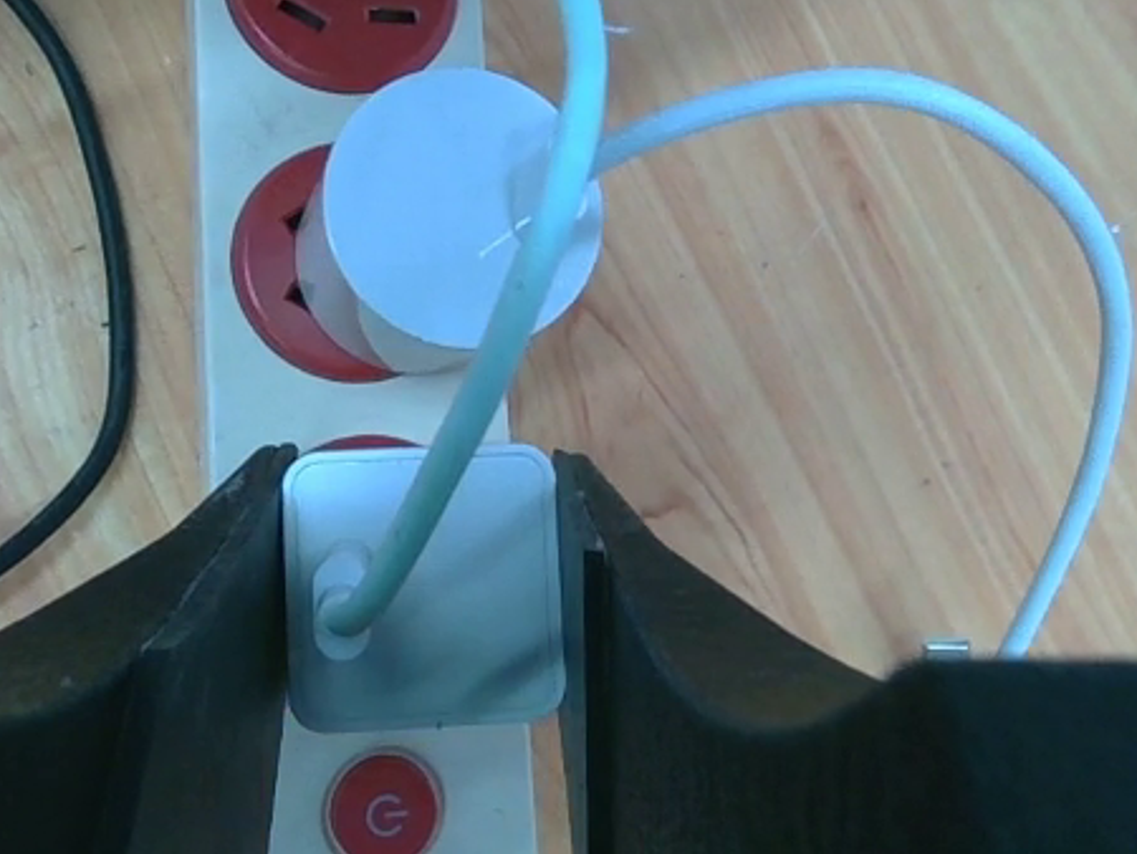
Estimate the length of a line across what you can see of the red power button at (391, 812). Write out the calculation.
Actual size ≈ 1.6 cm
Endpoints: (324, 812), (440, 812)
Size in the image = 440 - 324 = 116 px
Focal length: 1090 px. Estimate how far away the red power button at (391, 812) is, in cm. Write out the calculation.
Depth = focal length × actual size / size in the image = 1090 × 1.6 / 116 = 15.0 cm
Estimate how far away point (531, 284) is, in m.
0.11
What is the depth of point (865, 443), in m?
0.22
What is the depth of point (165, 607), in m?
0.09
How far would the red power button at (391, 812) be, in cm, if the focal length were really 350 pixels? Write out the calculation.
Depth = focal length × actual size / size in the image = 350 × 1.6 / 116 = 4.8 cm
